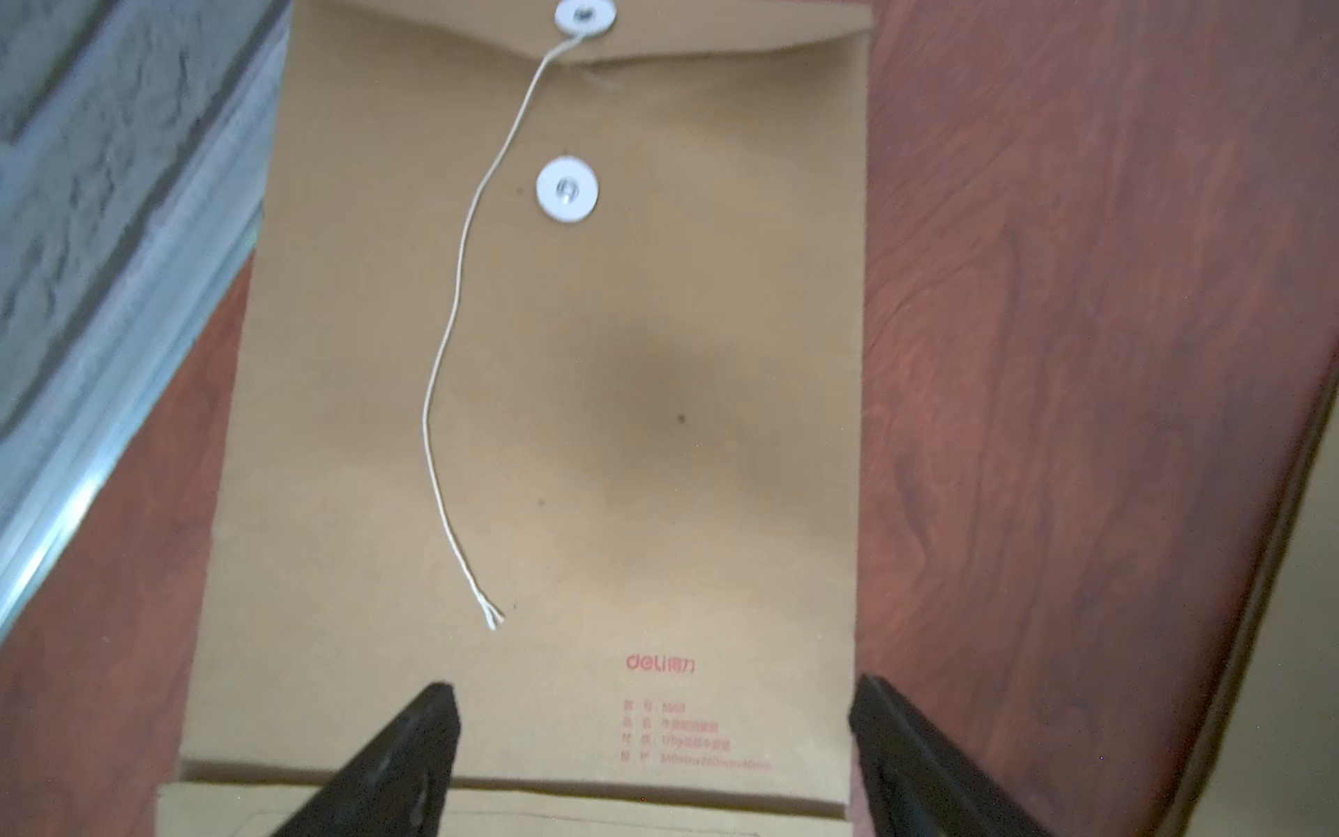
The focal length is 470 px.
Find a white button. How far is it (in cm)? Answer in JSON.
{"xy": [565, 184], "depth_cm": 19.3}
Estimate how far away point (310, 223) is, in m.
0.192
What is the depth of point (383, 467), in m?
0.180
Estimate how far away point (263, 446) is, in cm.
18.0
